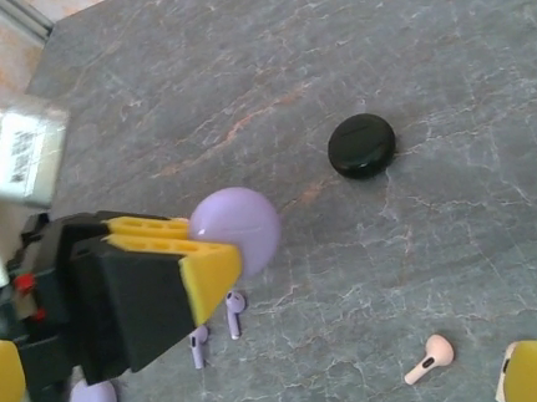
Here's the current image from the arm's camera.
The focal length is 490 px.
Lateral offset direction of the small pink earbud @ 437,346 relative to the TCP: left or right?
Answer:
Right
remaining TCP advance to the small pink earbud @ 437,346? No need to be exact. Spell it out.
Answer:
Thirteen centimetres
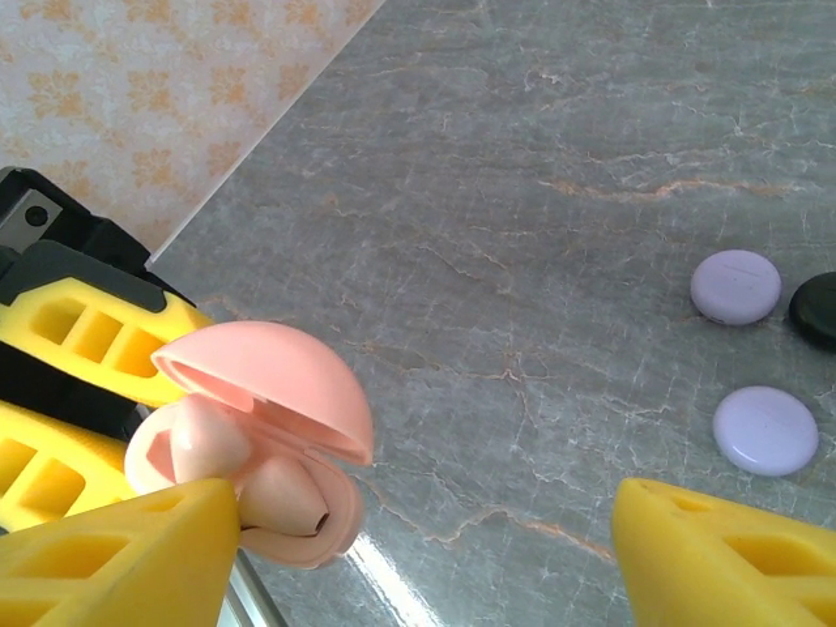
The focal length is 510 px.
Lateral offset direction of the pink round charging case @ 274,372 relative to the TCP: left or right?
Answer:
Left
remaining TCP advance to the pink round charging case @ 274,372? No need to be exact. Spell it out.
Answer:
One centimetre
